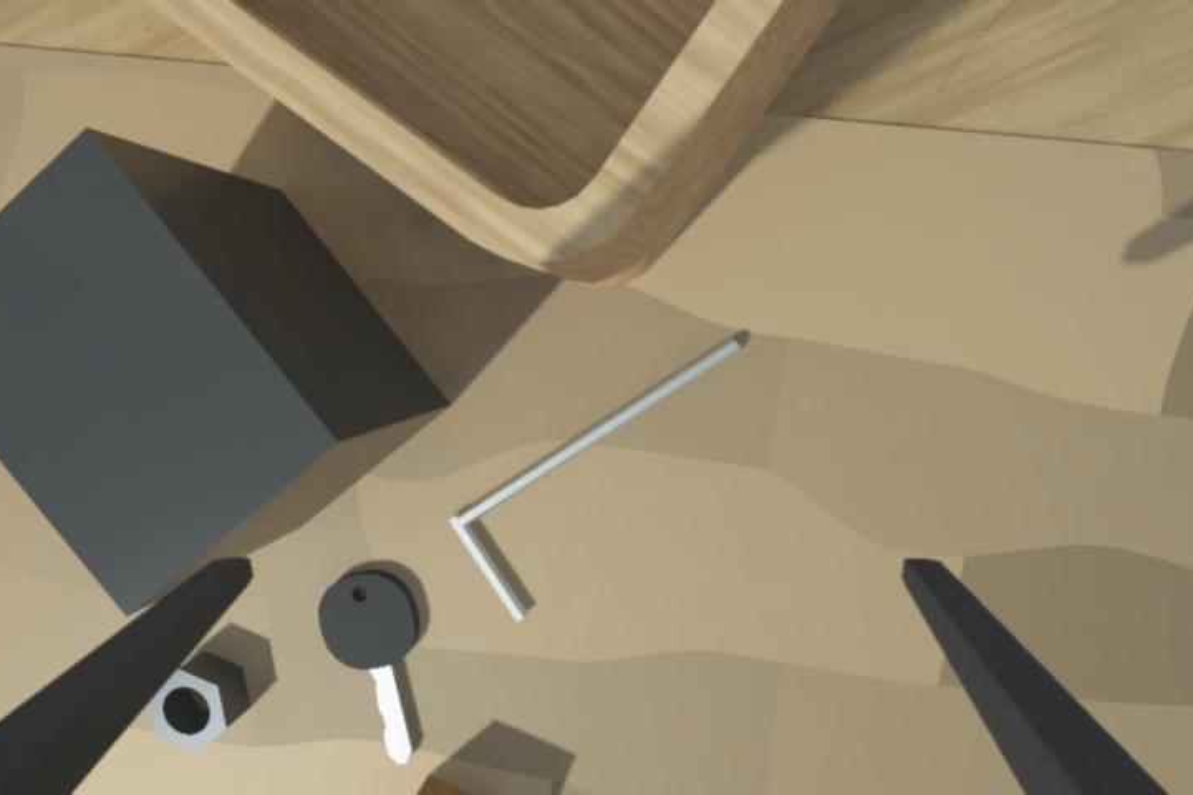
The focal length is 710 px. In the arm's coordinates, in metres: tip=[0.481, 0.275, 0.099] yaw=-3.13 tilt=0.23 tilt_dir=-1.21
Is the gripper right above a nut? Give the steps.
Nut: pixel (188, 714)
Spot straight below the gripper: (618, 481)
Error right in the picture ≈ -0.113 m
Error up in the picture ≈ -0.062 m
Picture right, in the arm's axes = (cos(yaw), sin(yaw)) = (cos(-3.13), sin(-3.13)) = (-1.000, -0.012)
Picture up, in the arm's axes = (-sin(yaw), cos(yaw)) = (0.012, -1.000)
Move = error right · picture right + error up · picture up = -0.113 · (-1.000, -0.012) + (-0.062) · (0.012, -1.000) = (0.112, 0.063) m
Goal = tip + move = (0.481, 0.275) + (0.112, 0.063) = (0.593, 0.338) m
Distance to move = √(0.112² + 0.063²) = 0.129 m
Lined up (within 0.02 m)? 0.129 ≥ 0.02, so no
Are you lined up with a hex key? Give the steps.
Hex key: pixel (565, 456)
Spot straight below the gripper: (618, 481)
Error right in the picture ≈ -0.013 m
Error up in the picture ≈ 0.007 m
Picture right, in the arm's axes = (cos(yaw), sin(yaw)) = (cos(-3.13), sin(-3.13)) = (-1.000, -0.012)
Picture up, in the arm's axes = (-sin(yaw), cos(yaw)) = (0.012, -1.000)
Move = error right · picture right + error up · picture up = -0.013 · (-1.000, -0.012) + 0.007 · (0.012, -1.000) = (0.013, -0.007) m
Goal = tip + move = (0.481, 0.275) + (0.013, -0.007) = (0.494, 0.268) m
Distance to move = √(0.013² + (-0.007)²) = 0.015 m
Lined up (within 0.02 m)? 0.015 < 0.02, so yes
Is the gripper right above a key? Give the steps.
Key: pixel (375, 641)
Spot straight below the gripper: (618, 481)
Error right in the picture ≈ -0.061 m
Error up in the picture ≈ -0.041 m
Picture right, in the arm's axes = (cos(yaw), sin(yaw)) = (cos(-3.13), sin(-3.13)) = (-1.000, -0.012)
Picture up, in the arm's axes = (-sin(yaw), cos(yaw)) = (0.012, -1.000)
Move = error right · picture right + error up · picture up = -0.061 · (-1.000, -0.012) + (-0.041) · (0.012, -1.000) = (0.061, 0.042) m
Goal = tip + move = (0.481, 0.275) + (0.061, 0.042) = (0.542, 0.317) m
Distance to move = √(0.061² + 0.042²) = 0.074 m
Lined up (within 0.02 m)? 0.074 ≥ 0.02, so no
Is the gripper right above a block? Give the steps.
Block: pixel (168, 361)
Spot straight below the gripper: (618, 481)
Error right in the picture ≈ -0.071 m
Error up in the picture ≈ 0.032 m
Picture right, in the arm's axes = (cos(yaw), sin(yaw)) = (cos(-3.13), sin(-3.13)) = (-1.000, -0.012)
Picture up, in the arm's axes = (-sin(yaw), cos(yaw)) = (0.012, -1.000)
Move = error right · picture right + error up · picture up = -0.071 · (-1.000, -0.012) + 0.032 · (0.012, -1.000) = (0.071, -0.031) m
Goal = tip + move = (0.481, 0.275) + (0.071, -0.031) = (0.552, 0.244) m
Distance to move = √(0.071² + (-0.031)²) = 0.077 m
Lined up (within 0.02 m)? 0.077 ≥ 0.02, so no
